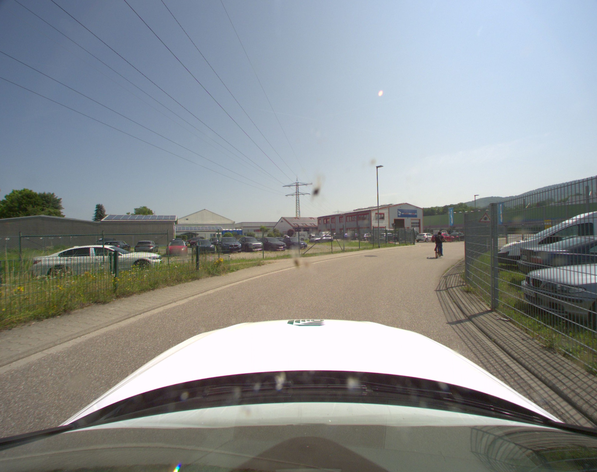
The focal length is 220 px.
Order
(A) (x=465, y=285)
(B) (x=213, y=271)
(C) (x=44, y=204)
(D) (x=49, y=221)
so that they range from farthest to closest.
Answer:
(C) (x=44, y=204)
(D) (x=49, y=221)
(B) (x=213, y=271)
(A) (x=465, y=285)

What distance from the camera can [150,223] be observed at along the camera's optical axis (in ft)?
126

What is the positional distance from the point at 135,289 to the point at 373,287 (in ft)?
20.4

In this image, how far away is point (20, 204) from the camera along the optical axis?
59130 mm

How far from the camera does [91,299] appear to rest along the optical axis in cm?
482

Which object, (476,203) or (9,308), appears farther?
(476,203)

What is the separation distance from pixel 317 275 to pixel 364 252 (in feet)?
30.3

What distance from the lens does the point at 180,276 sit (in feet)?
22.9

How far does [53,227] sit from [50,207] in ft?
144

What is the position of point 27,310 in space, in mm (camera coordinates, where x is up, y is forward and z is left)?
(-1295, 3891, 4791)

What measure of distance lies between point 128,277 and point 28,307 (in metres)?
1.74

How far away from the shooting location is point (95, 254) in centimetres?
1023

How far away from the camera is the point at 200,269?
7.96 m

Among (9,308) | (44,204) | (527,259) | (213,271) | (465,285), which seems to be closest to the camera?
(527,259)

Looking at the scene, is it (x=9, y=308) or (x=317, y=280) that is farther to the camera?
(x=317, y=280)

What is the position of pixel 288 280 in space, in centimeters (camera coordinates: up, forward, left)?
(-149, 731, 46)

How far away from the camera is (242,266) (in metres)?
10.3

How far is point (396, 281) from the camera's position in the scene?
23.4 feet

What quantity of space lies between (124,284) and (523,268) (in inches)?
314

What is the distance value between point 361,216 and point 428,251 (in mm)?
37306

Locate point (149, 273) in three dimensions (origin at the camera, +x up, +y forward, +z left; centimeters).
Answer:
(-127, 730, 499)

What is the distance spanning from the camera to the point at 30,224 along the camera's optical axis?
31768mm

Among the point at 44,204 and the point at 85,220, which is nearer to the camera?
the point at 85,220
